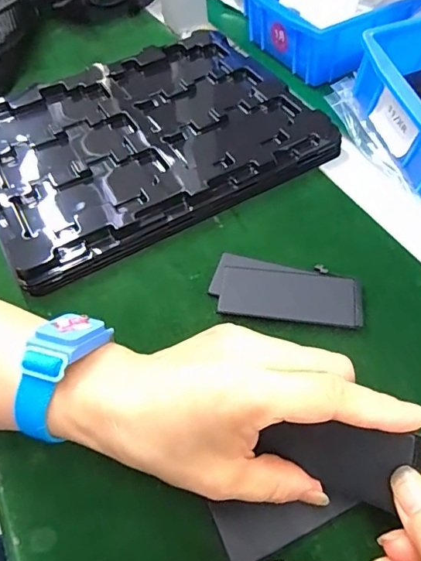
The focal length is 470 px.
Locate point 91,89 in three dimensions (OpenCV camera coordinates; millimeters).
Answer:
(-115, -186, 446)

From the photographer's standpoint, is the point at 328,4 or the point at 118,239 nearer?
the point at 118,239

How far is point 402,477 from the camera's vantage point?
0.662 feet

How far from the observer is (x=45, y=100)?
0.441 meters

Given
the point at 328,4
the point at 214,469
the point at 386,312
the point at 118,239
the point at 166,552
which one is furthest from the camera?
the point at 328,4

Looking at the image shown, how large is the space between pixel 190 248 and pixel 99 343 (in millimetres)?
122

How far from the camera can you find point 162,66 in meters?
0.470

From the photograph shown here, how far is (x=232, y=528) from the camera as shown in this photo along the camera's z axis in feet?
0.791

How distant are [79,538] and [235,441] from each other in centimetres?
10.3

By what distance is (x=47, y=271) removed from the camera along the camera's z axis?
32.6 centimetres

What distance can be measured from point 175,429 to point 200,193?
0.197 m

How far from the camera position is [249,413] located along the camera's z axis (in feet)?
0.648

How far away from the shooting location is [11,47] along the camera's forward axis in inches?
18.80

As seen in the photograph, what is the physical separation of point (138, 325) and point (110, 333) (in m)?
0.055

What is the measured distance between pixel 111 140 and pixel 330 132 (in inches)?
7.36

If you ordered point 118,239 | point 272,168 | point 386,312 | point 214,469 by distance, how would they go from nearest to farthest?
point 214,469
point 386,312
point 118,239
point 272,168

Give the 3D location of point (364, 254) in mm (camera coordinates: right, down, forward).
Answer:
(113, -20, 338)

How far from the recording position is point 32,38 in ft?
1.629

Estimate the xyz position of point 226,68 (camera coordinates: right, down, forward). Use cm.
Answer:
(1.6, -21.1, 45.0)

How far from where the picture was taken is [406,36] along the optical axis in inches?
14.41

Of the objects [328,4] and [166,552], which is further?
[328,4]

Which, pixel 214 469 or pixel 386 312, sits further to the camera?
pixel 386 312
